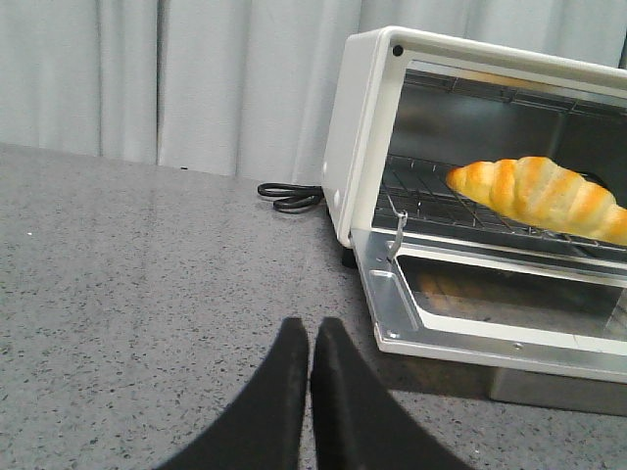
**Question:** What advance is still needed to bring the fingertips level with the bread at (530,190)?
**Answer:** 0.259 m

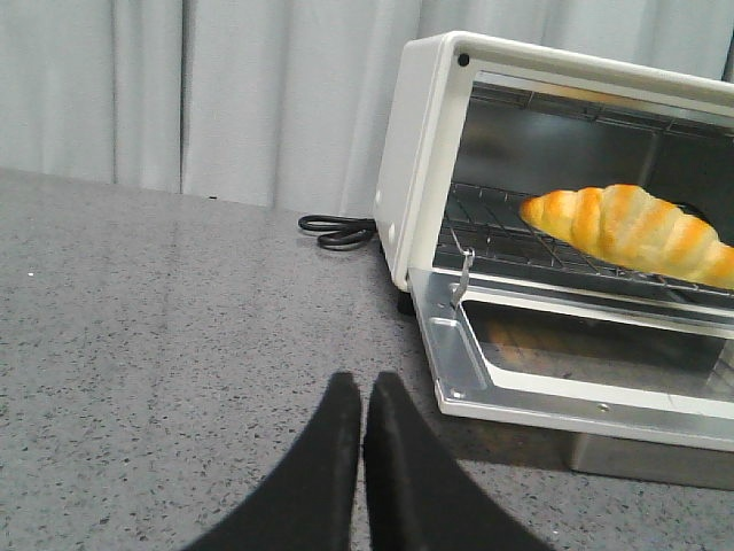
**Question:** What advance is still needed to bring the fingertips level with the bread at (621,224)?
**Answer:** 0.259 m

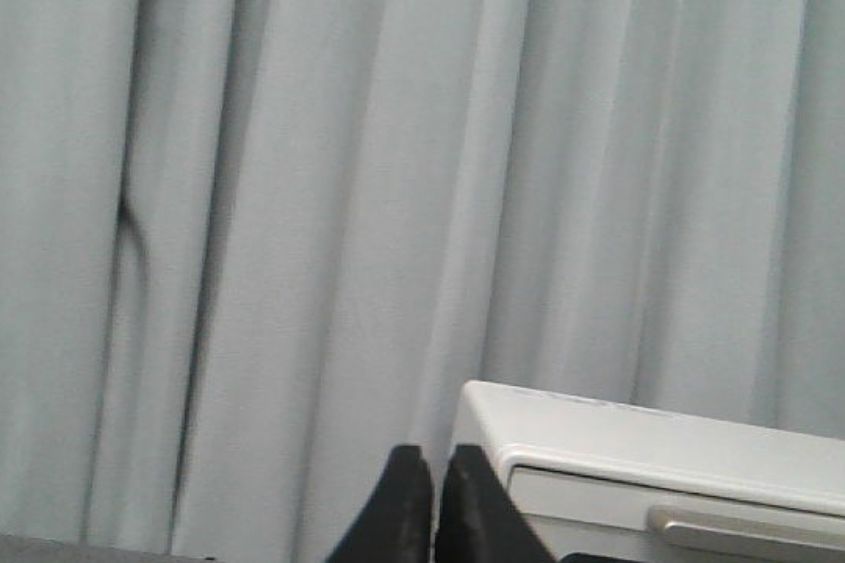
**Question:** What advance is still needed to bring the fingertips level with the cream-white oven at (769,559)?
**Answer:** 0.225 m

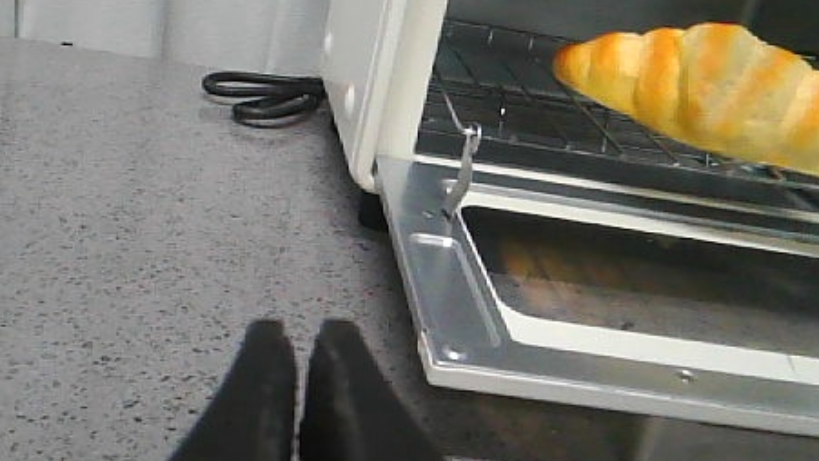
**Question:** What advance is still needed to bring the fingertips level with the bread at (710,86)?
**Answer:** 0.259 m

